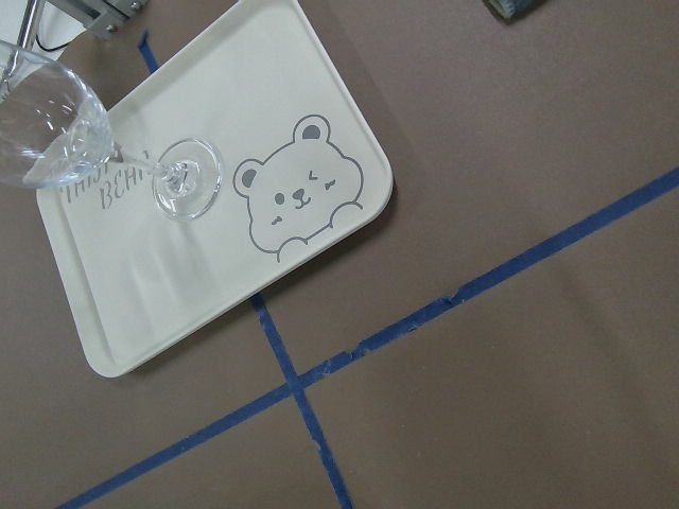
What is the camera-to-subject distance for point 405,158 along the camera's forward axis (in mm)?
349

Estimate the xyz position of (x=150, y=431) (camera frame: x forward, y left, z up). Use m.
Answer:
(0.406, 0.158, -0.148)

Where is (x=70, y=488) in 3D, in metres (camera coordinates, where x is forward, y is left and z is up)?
(0.431, 0.239, -0.208)

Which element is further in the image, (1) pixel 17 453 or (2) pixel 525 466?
(1) pixel 17 453

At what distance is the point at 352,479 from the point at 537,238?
20.4 centimetres

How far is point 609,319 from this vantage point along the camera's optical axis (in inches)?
11.45

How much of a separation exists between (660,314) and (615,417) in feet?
0.21

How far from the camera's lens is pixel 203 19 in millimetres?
433

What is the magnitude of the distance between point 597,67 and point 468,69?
8.1 cm

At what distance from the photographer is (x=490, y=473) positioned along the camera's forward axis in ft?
1.00

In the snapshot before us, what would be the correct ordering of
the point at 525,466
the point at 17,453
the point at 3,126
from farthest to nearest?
the point at 17,453, the point at 525,466, the point at 3,126

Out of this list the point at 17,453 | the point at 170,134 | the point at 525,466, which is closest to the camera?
the point at 525,466

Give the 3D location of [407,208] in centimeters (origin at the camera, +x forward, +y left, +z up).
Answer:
(34.5, -4.7, 3.1)

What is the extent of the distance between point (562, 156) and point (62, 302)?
443 mm

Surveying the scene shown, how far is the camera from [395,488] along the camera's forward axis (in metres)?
0.33

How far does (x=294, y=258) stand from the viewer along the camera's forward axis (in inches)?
14.64

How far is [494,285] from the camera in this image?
0.32 metres

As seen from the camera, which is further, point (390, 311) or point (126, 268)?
point (126, 268)

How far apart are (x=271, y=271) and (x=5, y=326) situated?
1.000 feet

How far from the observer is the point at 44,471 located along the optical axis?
1.460 feet

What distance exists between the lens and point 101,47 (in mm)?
476

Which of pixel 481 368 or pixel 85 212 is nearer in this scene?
pixel 481 368
